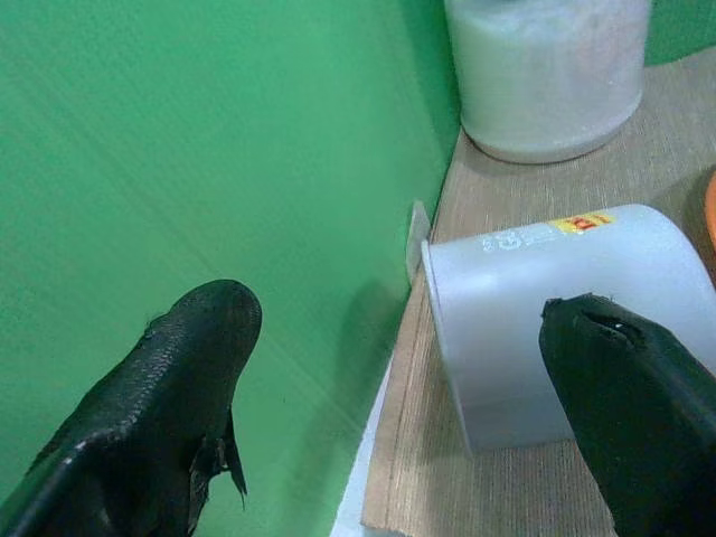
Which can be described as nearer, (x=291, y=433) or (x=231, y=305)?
(x=231, y=305)

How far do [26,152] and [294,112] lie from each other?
0.325 feet

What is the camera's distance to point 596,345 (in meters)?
0.080

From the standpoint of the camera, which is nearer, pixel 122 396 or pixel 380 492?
pixel 122 396

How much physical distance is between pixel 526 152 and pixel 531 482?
0.647 ft

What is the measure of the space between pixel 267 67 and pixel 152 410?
143mm

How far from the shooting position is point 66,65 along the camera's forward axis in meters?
0.110

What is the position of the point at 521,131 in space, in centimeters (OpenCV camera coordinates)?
(10.1, -8.6, 28.3)

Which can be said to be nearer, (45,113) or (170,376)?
(170,376)

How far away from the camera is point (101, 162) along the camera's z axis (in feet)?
0.388

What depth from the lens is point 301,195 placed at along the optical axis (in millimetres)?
187

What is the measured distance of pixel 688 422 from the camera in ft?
0.200

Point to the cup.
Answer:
(558, 290)

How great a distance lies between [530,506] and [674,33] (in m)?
0.323

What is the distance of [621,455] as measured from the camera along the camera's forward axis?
0.240 feet

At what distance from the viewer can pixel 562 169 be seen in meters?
0.295

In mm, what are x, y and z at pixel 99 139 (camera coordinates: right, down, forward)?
(-67, -34, 117)

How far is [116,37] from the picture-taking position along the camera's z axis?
0.120m
